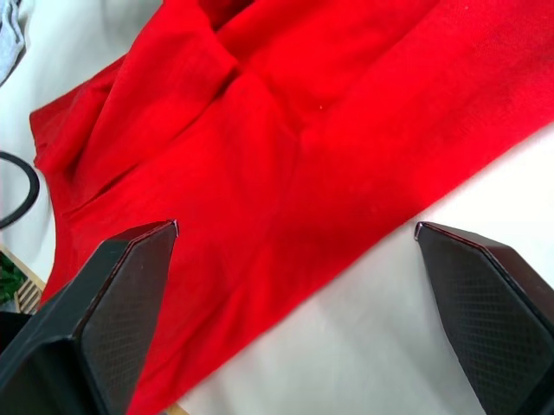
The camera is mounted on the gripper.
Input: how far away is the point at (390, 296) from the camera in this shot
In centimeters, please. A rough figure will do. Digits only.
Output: 10
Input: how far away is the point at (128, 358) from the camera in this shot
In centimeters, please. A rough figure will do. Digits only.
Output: 7
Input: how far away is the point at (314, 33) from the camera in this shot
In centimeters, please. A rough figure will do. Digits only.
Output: 13
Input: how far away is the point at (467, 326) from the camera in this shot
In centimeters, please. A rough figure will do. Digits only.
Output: 8
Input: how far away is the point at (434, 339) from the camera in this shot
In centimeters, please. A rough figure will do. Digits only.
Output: 9
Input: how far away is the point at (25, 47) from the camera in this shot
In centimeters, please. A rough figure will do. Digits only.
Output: 33
